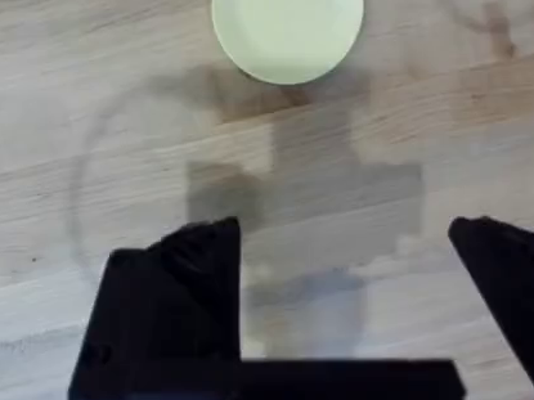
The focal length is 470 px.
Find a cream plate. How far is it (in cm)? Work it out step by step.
Position in the image: (287, 17)
Edge pixels: (212, 21), (362, 21)
Size in pixels = 362 - 212 = 150 px
True size ≈ 11.4 cm
Distance from the camera = focal length · true size / size in pixels = 470 · 11.4 / 150 = 35.7 cm
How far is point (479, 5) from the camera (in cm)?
36.2
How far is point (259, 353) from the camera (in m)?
0.404
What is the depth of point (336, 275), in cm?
39.3
